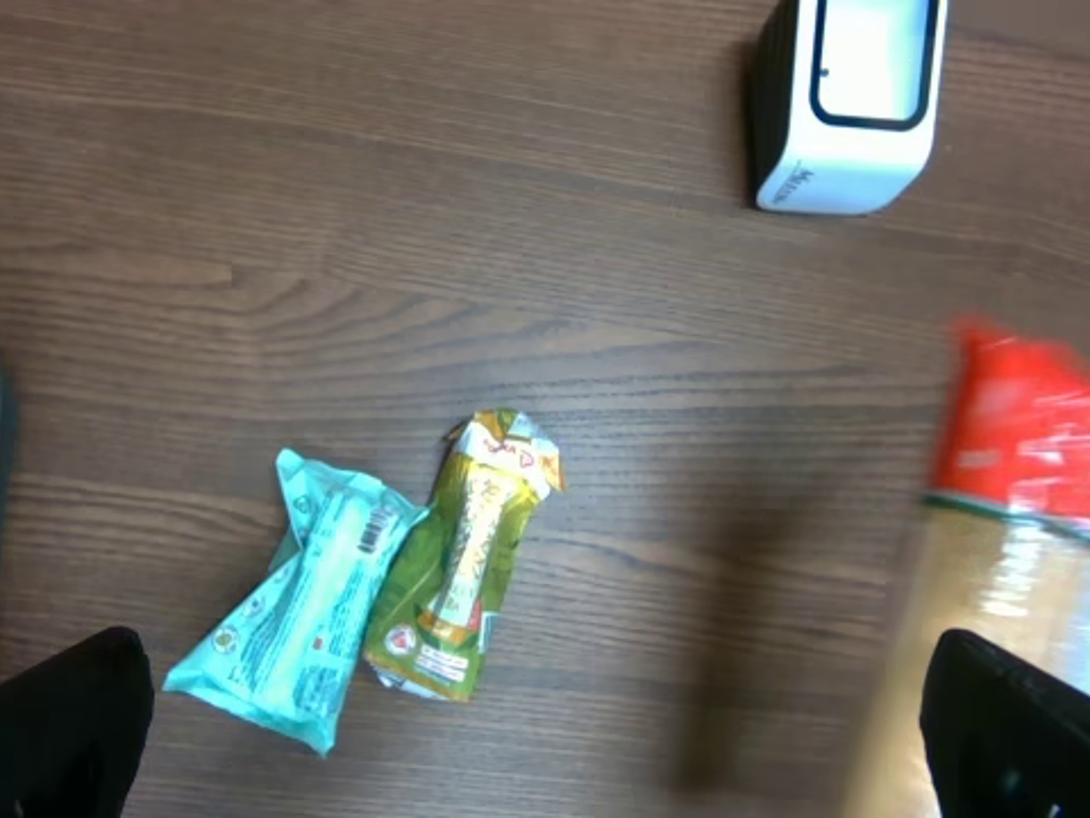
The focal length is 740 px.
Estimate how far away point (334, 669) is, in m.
0.343
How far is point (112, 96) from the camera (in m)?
0.406
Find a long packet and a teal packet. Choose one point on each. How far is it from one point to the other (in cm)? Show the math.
Long packet: pixel (439, 603), depth ~ 34.8 cm
Teal packet: pixel (266, 669), depth ~ 33.4 cm
Difference across the image ~ 8.2 cm
Depth difference = 34.8 - 33.4 = 1.4 cm
Straight-line distance = sqrt(difference across the image**2 + depth difference**2) = sqrt(8.2**2 + 1.4**2) = 8.3 cm
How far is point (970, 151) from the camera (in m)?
0.496
